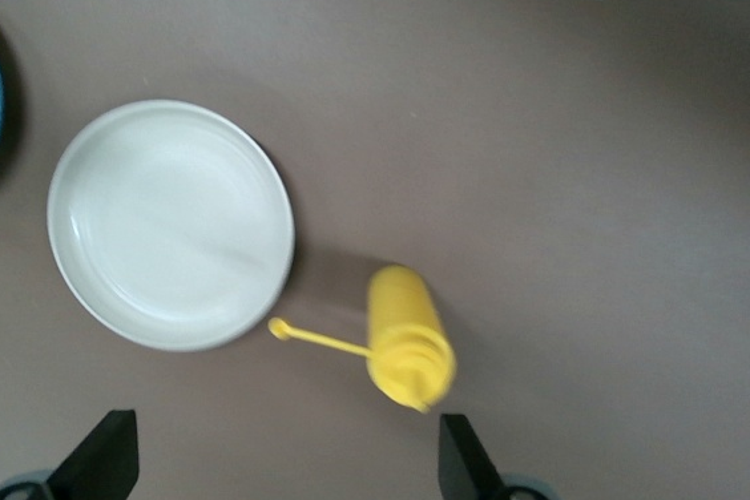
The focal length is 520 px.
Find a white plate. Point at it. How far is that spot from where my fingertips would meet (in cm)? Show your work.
Where the fingertips would meet: at (293, 424), depth ≈ 16.4 cm
White plate: at (169, 212), depth ≈ 42.3 cm
Ahead = object depth - fingertip depth = 42.3 - 16.4 = 25.9 cm
Right of the fingertips ≈ -11.9 cm
Down from the fingertips ≈ -8.1 cm
Total distance = √(ahead² + right² + down²) = √(25.9² + (-11.9)² + (-8.1)²) = 29.6 cm
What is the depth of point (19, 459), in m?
0.490
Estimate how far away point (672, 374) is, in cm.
42.3
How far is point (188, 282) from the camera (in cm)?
43.4
